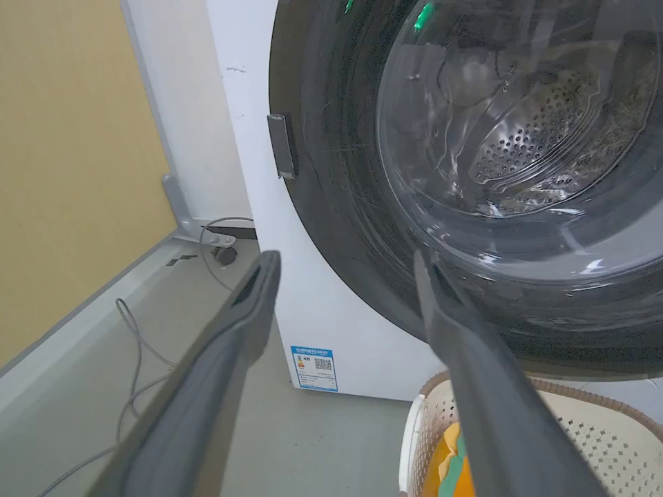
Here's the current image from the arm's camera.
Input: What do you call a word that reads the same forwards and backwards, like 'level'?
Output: A word like that is called a palindrome.
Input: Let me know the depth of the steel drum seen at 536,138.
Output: Around 34.1 centimetres.
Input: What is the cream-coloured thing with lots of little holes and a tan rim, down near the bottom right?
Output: It is a laundry-style basket with something orange and green inside.
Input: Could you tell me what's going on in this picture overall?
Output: A gripper with two dark fingers is in front of a white front-loading appliance with a big round dark-rimmed door. A basket holding something colourful sits in front of it, and a grey cable runs over the floor at the left beside a tan panel.
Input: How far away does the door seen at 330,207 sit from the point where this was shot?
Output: 36.0 centimetres or so.
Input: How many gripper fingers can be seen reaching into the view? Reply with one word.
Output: Two
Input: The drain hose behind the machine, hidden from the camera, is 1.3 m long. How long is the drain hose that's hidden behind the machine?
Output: The drain hose is 1.3 m long.
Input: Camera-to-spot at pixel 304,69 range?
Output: It's 29.1 centimetres away.
